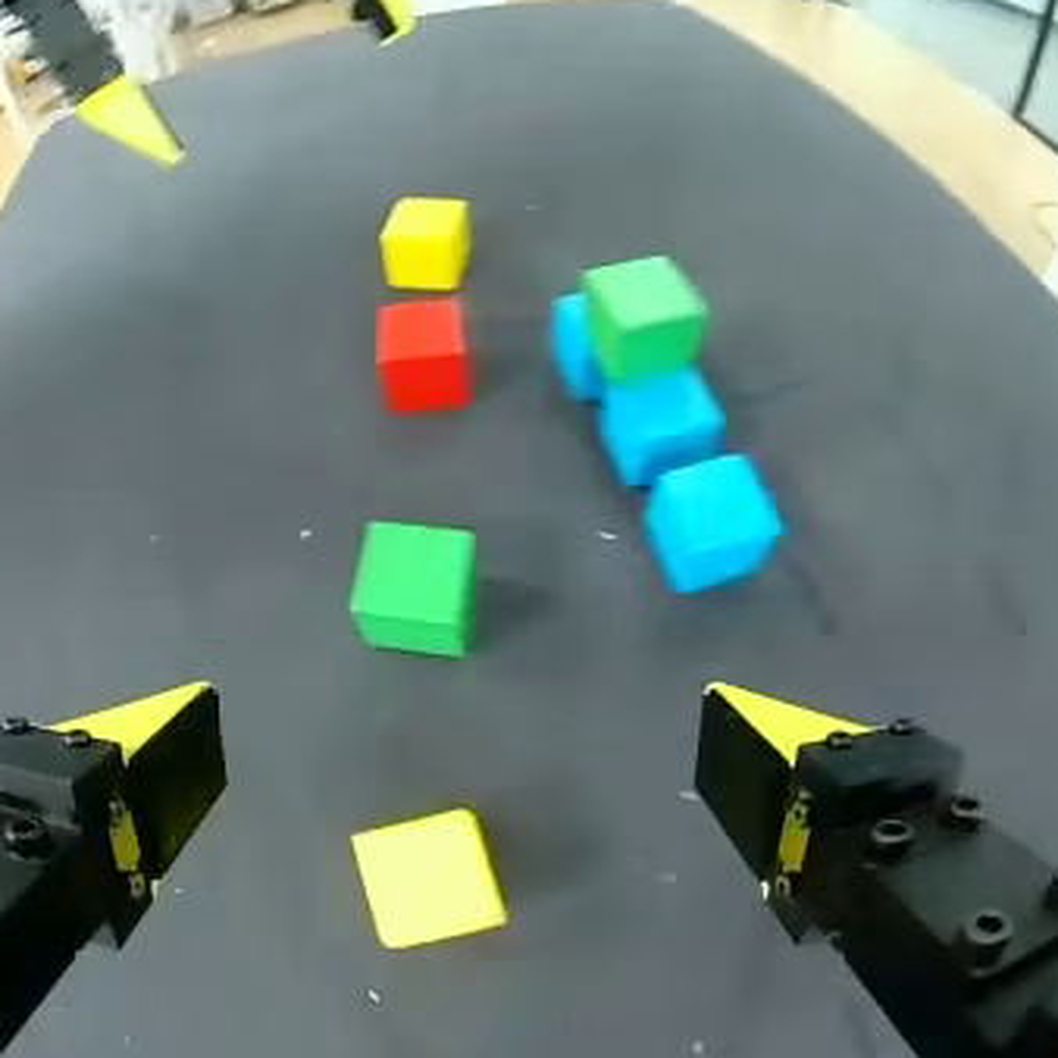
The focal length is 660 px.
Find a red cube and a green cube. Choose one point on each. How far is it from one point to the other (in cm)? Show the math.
Red cube: pixel (424, 352), depth ≈ 23.4 cm
Green cube: pixel (417, 571), depth ≈ 18.4 cm
Difference across the image ≈ 7.0 cm
Depth difference = 23.4 - 18.4 = 5.0 cm
Straight-line distance = √(difference across the image² + depth difference²) = √(7.0² + 5.0²) = 8.6 cm
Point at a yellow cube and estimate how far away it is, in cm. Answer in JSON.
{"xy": [424, 868], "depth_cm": 13.7}
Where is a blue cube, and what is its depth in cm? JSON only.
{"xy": [708, 518], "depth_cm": 19.0}
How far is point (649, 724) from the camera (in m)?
0.18
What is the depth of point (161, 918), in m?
0.15
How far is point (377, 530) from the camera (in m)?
0.19
